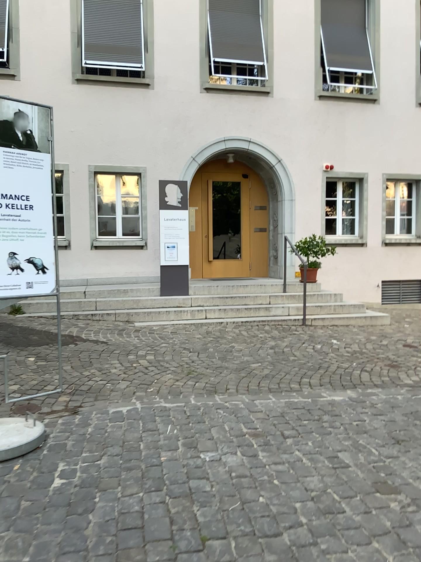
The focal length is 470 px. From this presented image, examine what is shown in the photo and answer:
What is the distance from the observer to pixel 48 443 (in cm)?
305

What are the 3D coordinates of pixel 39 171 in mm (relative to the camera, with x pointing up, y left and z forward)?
(707, 1162, 3189)

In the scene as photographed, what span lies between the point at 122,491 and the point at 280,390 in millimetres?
2309

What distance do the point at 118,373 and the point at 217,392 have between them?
1098mm

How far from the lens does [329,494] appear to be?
8.07 feet

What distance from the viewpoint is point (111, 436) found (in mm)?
3170

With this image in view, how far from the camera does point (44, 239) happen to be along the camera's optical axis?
10.5 feet

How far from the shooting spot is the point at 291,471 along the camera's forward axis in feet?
8.85

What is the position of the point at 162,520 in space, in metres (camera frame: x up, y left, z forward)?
(-1.14, 0.22, 2.17)

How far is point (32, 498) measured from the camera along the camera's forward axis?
2348 mm

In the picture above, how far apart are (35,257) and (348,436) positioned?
2.52 m

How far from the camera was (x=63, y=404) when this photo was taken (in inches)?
150

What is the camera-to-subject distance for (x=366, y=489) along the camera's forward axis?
2.52m

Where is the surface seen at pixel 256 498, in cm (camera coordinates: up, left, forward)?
(-114, -24, 238)

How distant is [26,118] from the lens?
312 cm

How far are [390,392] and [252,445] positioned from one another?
1.93 metres
